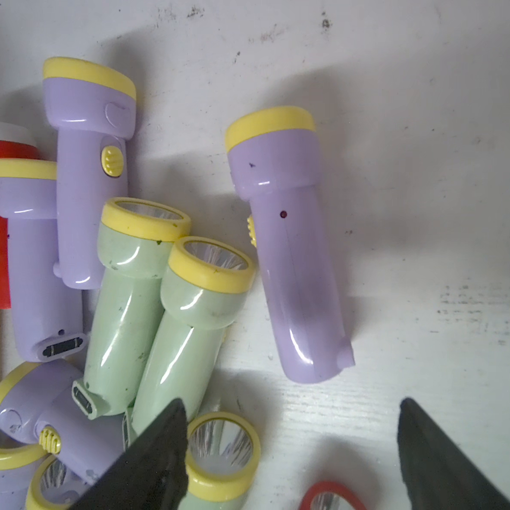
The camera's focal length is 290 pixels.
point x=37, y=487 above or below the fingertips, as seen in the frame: below
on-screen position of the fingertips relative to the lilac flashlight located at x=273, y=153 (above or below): below
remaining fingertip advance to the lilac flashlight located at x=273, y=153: 2.7 in
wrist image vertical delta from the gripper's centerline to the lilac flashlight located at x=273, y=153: up 2.6 in
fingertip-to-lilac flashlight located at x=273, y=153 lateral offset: left 0.4 in
